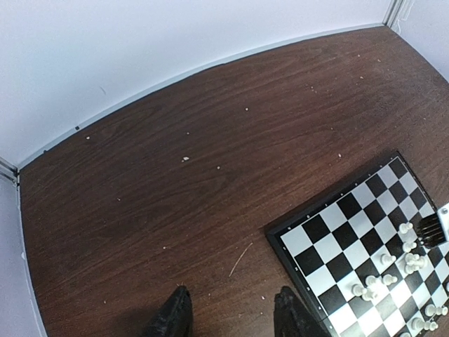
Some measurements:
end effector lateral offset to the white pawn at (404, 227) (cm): 26.2 to the right
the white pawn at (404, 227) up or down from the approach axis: down
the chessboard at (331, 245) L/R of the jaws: right
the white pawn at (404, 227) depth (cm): 28.8
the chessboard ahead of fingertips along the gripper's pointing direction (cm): 16.5
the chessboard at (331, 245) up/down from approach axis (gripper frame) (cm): 11.9 down
